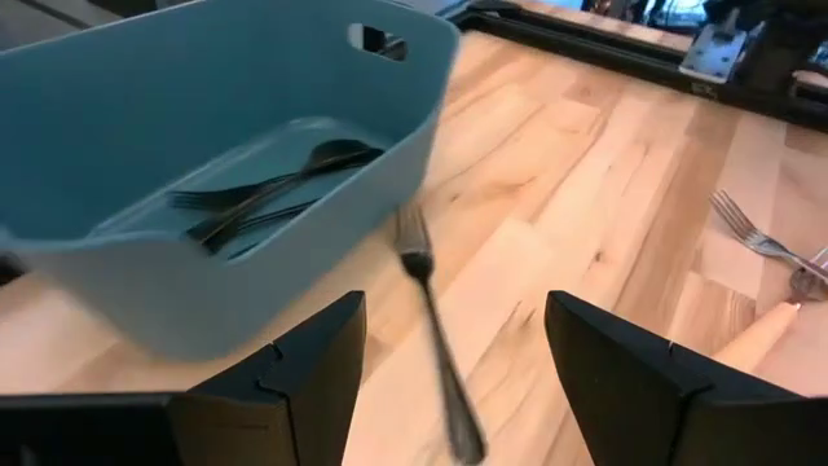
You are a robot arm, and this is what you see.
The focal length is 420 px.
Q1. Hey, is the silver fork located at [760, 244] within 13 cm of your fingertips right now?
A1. No.

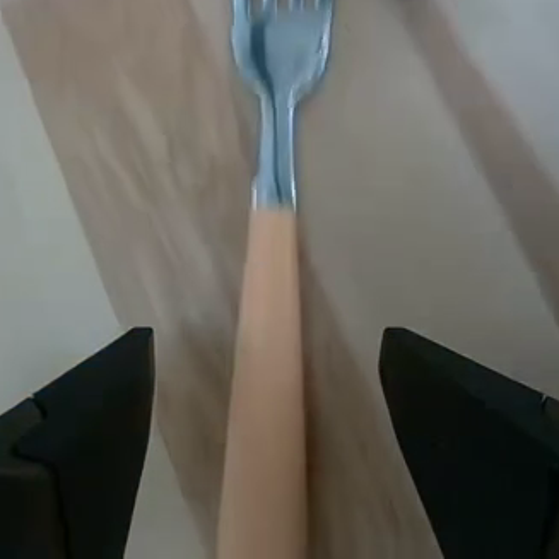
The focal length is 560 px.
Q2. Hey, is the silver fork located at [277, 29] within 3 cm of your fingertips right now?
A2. No.

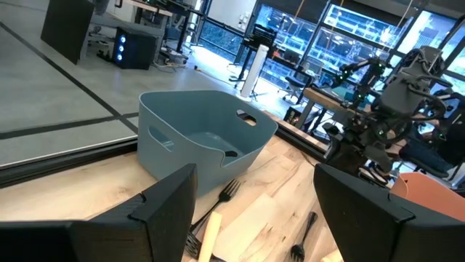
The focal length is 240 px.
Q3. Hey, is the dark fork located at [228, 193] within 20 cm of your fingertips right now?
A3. No.

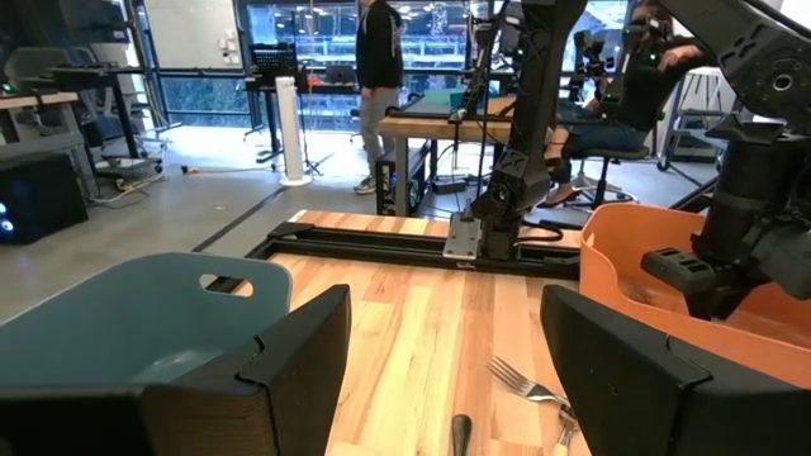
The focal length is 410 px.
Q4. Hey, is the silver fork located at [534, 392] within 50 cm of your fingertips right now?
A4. Yes.

